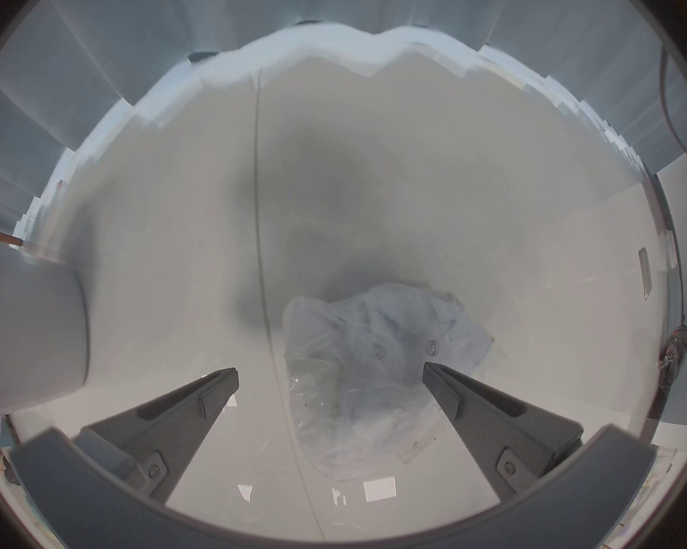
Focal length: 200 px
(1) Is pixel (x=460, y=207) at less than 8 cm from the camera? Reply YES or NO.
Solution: NO
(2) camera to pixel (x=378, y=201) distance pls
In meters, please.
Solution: 0.163 m
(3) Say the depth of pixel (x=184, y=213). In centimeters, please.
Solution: 15.1 cm
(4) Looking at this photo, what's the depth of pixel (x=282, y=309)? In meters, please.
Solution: 0.143 m
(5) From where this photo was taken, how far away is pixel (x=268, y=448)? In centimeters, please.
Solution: 12.8 cm
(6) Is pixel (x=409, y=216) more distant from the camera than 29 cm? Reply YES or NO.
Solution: NO
